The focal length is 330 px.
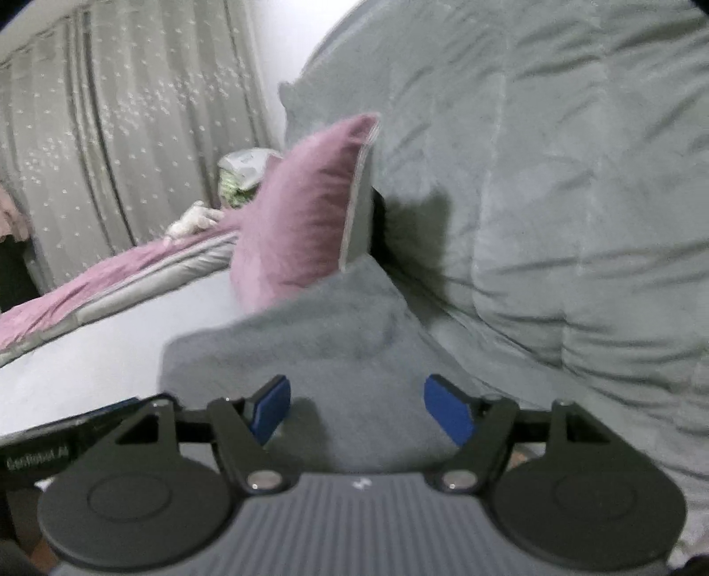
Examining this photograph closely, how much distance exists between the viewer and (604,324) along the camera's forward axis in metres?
0.22

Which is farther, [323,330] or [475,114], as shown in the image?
[475,114]

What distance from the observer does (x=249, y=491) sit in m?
0.05

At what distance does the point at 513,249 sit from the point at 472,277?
0.08 m

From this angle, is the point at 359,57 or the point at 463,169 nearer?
the point at 463,169

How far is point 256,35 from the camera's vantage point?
5.519 feet

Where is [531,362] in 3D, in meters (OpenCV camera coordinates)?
(0.187, 0.063, 0.325)

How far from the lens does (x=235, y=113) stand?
1.99 m

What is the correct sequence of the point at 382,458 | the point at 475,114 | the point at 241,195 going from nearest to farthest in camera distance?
the point at 382,458 < the point at 475,114 < the point at 241,195

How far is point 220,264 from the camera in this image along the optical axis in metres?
0.98

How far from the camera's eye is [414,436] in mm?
138

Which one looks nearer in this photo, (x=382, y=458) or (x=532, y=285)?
(x=382, y=458)

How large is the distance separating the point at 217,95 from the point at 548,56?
94.86 inches

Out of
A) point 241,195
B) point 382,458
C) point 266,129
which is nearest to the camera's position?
point 382,458

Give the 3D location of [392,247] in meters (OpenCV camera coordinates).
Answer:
(0.054, -0.103, 0.571)

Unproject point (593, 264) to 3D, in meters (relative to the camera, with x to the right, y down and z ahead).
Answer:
(0.190, -0.034, 0.221)

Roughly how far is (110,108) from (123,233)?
37.63 inches

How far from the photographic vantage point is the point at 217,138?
2007 millimetres

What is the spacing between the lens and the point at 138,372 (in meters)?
0.59

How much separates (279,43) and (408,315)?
1921mm

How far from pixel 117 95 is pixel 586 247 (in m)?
2.70

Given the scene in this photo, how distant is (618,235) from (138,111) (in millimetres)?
2615

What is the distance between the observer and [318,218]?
14.76 inches
